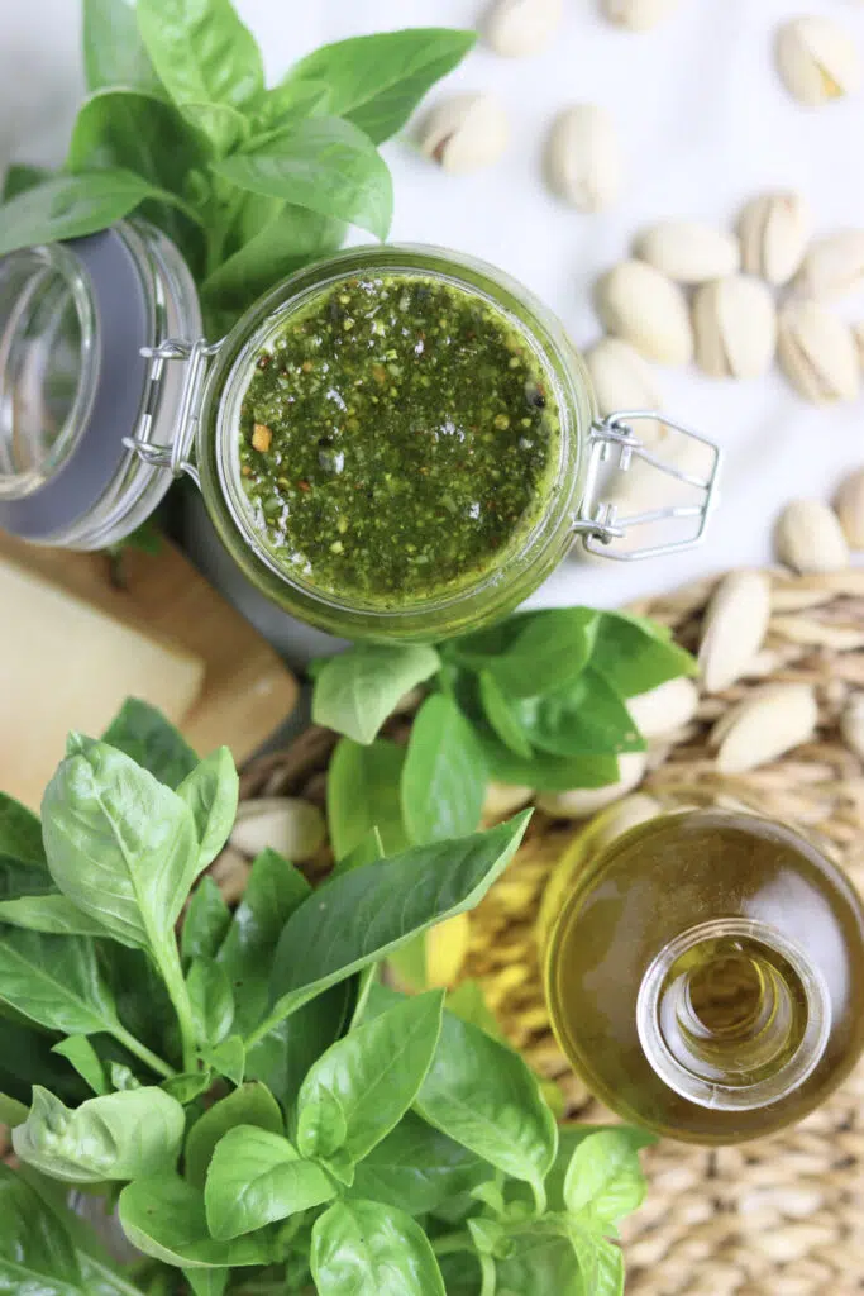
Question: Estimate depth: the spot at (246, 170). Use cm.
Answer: Looks like 30 cm.

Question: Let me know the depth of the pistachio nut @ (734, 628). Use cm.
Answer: I'd say 36 cm.

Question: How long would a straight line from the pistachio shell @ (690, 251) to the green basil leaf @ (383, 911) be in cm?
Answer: Around 15 cm.

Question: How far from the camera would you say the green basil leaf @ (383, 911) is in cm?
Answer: Roughly 27 cm from the viewpoint.

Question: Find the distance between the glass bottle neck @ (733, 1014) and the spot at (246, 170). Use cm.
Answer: approx 16 cm

